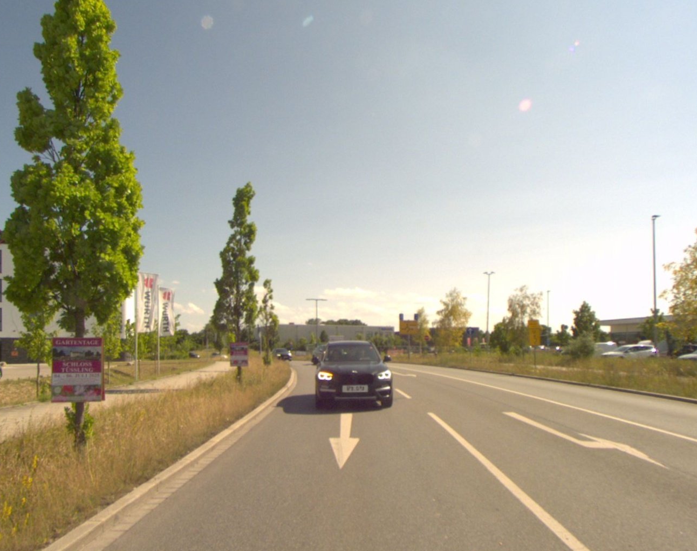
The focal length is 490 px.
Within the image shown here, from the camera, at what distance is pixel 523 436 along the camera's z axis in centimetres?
835

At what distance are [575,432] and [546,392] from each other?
8.12m

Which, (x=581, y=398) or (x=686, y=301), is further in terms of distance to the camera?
(x=686, y=301)

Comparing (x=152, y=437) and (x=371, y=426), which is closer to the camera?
(x=152, y=437)

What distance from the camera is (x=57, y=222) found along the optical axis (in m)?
5.85

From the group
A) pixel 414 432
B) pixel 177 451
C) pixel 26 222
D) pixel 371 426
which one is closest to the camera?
pixel 26 222

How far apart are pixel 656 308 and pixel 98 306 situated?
62317 mm

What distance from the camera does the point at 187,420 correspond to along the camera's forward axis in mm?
8756

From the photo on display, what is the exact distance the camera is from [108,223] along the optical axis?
640cm

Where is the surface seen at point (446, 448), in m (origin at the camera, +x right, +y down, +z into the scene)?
(1.51, 2.70, 7.42)

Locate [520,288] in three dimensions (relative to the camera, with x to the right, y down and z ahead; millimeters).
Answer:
(13976, 1311, 41402)

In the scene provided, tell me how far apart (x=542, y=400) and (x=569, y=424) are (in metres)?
4.54

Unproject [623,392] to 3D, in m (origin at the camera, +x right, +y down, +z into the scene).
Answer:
(8.90, 3.83, 16.09)

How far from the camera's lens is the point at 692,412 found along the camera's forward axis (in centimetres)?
1186

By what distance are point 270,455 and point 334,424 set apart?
2.85 metres

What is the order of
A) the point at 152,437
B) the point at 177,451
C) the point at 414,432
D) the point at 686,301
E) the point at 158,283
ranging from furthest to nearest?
the point at 158,283
the point at 686,301
the point at 414,432
the point at 152,437
the point at 177,451

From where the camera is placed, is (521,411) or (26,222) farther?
(521,411)

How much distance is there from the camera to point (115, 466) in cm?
550

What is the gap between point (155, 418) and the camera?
9411 millimetres

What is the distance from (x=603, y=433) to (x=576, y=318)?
3682cm

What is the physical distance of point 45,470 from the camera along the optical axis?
583 centimetres

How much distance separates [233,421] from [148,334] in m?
27.5

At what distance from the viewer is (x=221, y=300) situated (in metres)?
17.4
